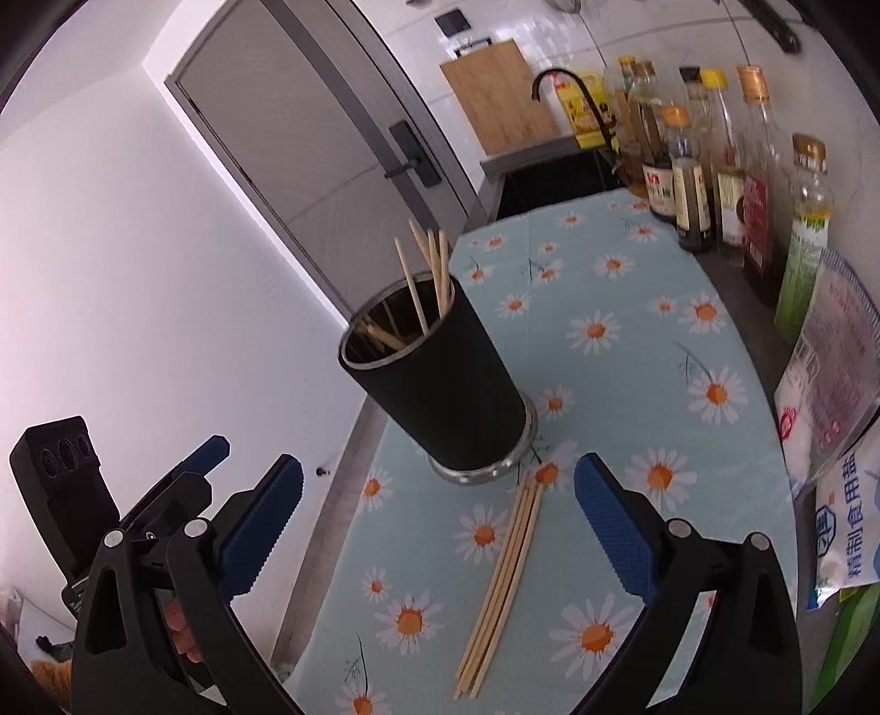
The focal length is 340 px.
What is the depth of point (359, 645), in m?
0.228
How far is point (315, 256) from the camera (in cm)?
150.5
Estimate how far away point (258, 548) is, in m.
0.072
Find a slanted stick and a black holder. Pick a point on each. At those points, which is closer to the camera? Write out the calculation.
Slanted stick: at (405, 264), depth: about 27.1 cm
Black holder: at (447, 388), depth: about 23.3 cm
Comparison: 23.3 < 27.1
Answer: black holder
